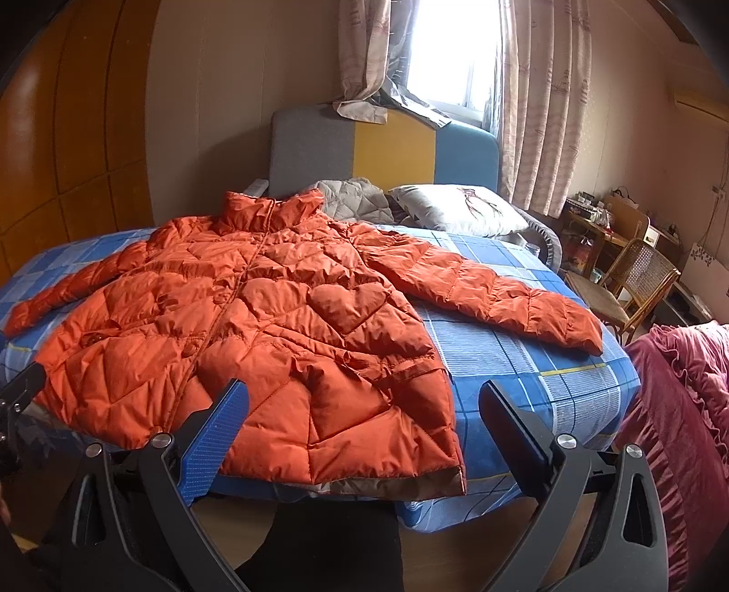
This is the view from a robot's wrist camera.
Distance, the bed sheet at (524,355) to the headboard at (383,150)?
108.0 cm.
Out of the headboard at (383,150) and the bed sheet at (524,355), which is closer in?
The bed sheet.
At what distance from the camera does the spot at (332,359) appear?
27.3 cm.
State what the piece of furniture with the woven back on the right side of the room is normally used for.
It is a chair, normally used for sitting on.
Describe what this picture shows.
A puffy orange-red jacket is spread out on a bed with a blue plaid cover in a bedroom, with black gripper jaws in the foreground and a bright window behind.
